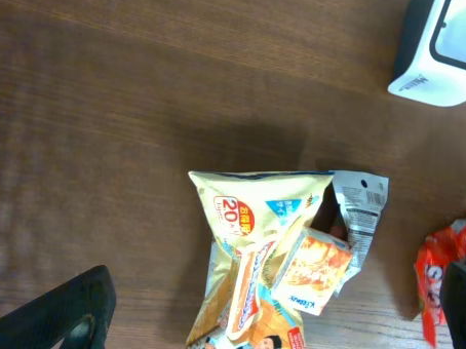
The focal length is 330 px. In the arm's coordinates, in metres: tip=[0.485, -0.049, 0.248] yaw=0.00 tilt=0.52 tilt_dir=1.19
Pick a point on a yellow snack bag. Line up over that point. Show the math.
Yellow snack bag: at (260, 205)
Going straight down, the gripper lands at: (232, 211)
Offset right in the picture ≈ 0.023 m
Offset up in the picture ≈ 0.004 m
Picture right, in the arm's axes = (cos(yaw), sin(yaw)) = (cos(0.00), sin(0.00)) = (1.000, 0.000)
Picture up, in the arm's axes = (-sin(yaw), cos(yaw)) = (0.000, 1.000)
Move = offset right · picture right + offset up · picture up = 0.023 · (1.000, 0.000) + 0.004 · (0.000, 1.000) = (0.023, 0.004) m
Target = tip + move = (0.485, -0.049) + (0.023, 0.004) = (0.508, -0.045) m
Distance to move = √(0.023² + 0.004²) = 0.023 m
Lined up before moving (within 0.02 m)? 0.023 ≥ 0.02, so no
